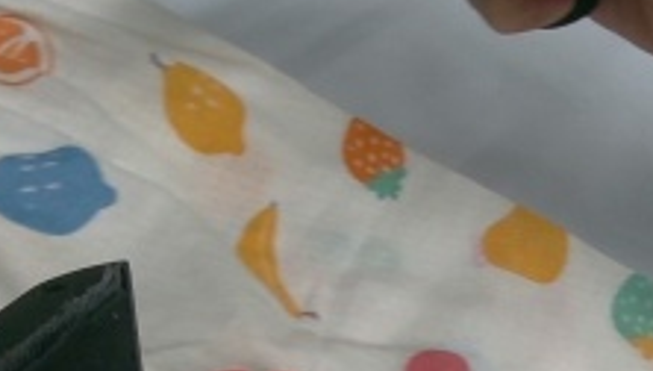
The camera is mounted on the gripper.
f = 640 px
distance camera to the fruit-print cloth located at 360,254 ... 210 millimetres
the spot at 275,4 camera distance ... 292 millimetres
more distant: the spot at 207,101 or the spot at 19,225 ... the spot at 207,101
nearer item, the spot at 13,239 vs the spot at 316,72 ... the spot at 13,239
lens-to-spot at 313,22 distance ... 289 millimetres
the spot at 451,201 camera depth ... 228 millimetres
